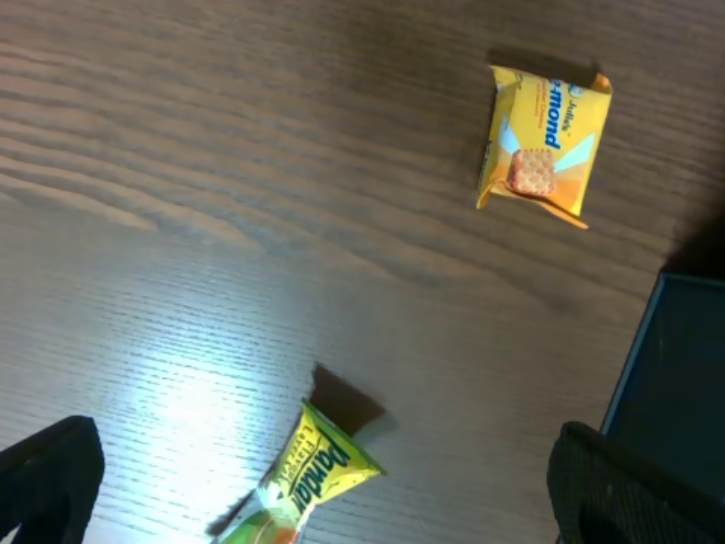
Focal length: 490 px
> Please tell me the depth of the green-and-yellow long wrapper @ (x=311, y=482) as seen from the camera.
Around 24.7 centimetres.
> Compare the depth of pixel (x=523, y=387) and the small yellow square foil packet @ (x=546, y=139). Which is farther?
It's pixel (x=523, y=387).
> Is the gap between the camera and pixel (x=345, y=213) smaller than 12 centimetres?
No.
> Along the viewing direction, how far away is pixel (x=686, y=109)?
Somewhere near 27.8 centimetres.
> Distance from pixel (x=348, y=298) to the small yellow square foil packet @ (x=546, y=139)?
It comes to 12.7 centimetres.
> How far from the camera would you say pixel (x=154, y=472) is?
It's 27.4 centimetres away.
